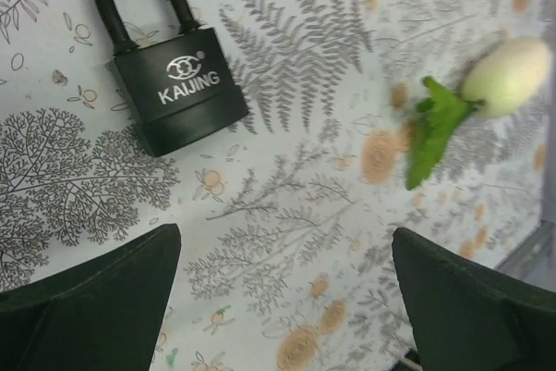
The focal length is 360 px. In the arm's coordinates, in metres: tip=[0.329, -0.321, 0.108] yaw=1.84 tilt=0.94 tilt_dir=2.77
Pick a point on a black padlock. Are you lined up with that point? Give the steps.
Black padlock: pixel (183, 95)
Spot straight below the gripper: (195, 201)
Offset right in the image ≈ -0.017 m
Offset up in the image ≈ 0.058 m
Image right, in the arm's axes = (cos(yaw), sin(yaw)) = (cos(1.84), sin(1.84)) = (-0.266, 0.964)
Image up, in the arm's axes = (-sin(yaw), cos(yaw)) = (-0.964, -0.266)
Move = offset right × image right + offset up × image up = -0.017 × (-0.266, 0.964) + 0.058 × (-0.964, -0.266) = (-0.051, -0.032) m
Target = tip + move = (0.329, -0.321) + (-0.051, -0.032) = (0.278, -0.353) m
Distance to move = √((-0.051)² + (-0.032)²) = 0.060 m
Lined up (within 0.02 m)? 0.060 ≥ 0.02, so no
